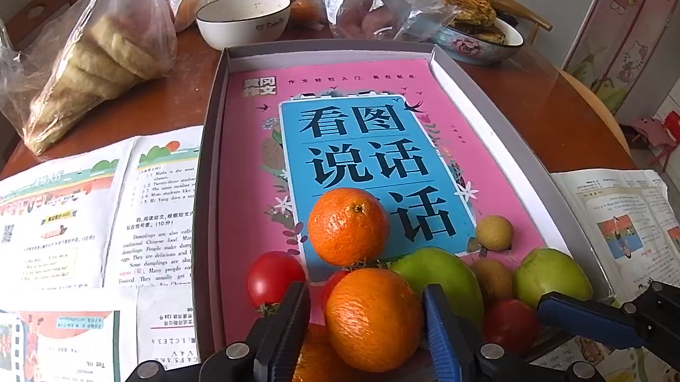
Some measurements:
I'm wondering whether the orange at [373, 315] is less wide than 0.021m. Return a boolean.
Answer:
False
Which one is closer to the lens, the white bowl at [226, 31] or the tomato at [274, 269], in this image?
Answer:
tomato
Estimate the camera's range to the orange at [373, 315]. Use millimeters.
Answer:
98
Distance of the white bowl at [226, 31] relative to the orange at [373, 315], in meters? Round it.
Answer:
0.31
